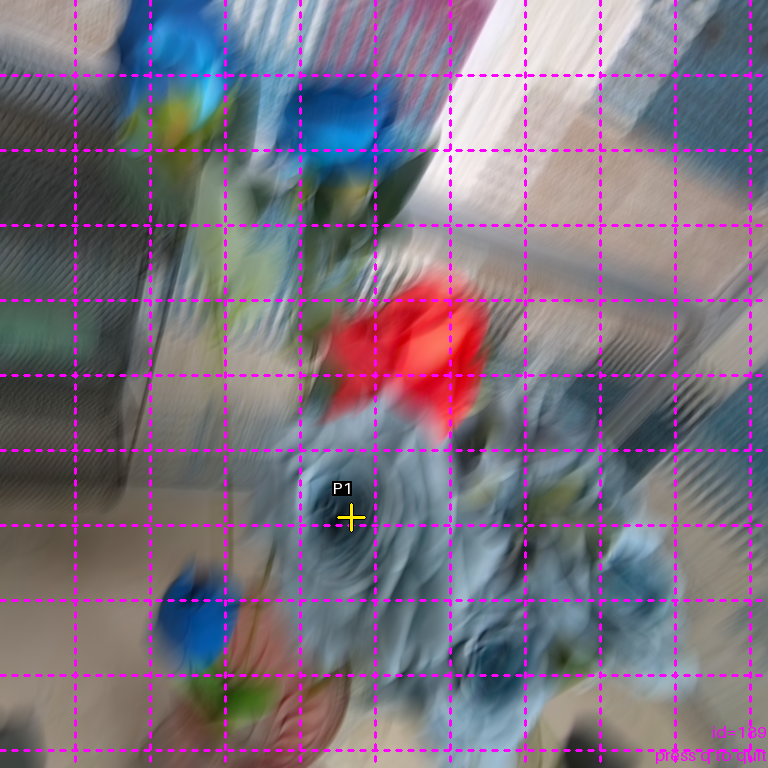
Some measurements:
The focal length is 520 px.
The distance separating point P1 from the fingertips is 9.7 centimetres.
